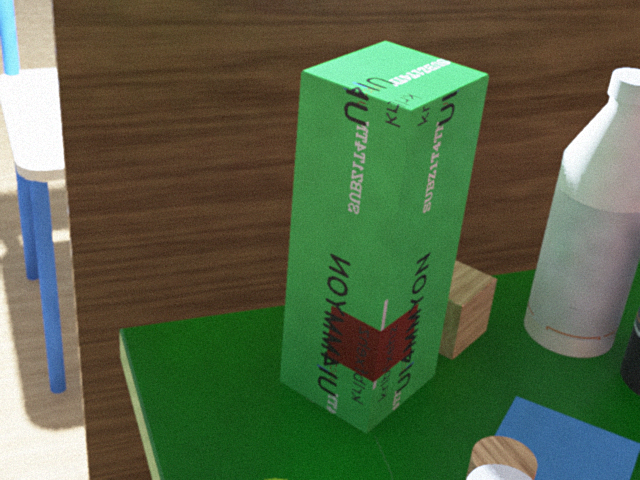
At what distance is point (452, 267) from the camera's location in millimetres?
569

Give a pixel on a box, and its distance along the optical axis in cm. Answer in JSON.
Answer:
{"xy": [376, 225], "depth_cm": 49.3}

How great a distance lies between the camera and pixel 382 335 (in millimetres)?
525

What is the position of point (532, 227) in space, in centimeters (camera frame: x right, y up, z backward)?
(25.0, 1.5, -105.9)

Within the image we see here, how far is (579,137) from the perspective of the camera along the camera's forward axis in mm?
601

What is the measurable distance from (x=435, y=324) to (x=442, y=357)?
0.199 feet

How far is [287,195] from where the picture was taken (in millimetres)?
919

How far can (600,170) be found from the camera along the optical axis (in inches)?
22.79

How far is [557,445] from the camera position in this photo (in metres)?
0.562

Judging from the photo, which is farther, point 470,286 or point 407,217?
point 470,286

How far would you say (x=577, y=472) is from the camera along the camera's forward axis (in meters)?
0.543

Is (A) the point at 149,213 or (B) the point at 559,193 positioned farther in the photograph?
(A) the point at 149,213

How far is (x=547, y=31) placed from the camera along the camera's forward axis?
0.924 metres

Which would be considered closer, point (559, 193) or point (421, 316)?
point (421, 316)

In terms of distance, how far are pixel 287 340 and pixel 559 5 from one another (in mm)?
523

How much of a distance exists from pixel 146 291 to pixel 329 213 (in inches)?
17.79

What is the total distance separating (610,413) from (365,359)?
181mm

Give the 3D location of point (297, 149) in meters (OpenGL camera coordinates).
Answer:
(-0.013, 0.051, -0.510)
